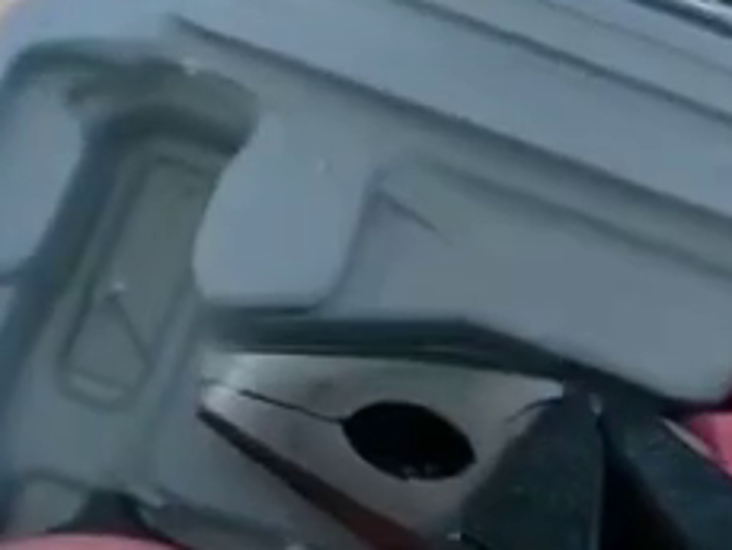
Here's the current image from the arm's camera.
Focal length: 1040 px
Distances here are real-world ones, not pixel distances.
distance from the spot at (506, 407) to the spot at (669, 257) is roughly 1 inch
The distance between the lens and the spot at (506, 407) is 4 inches.
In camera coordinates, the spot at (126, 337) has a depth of 5 inches.
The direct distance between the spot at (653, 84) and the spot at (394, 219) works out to 1 inch.
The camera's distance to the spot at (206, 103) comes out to 4 inches.
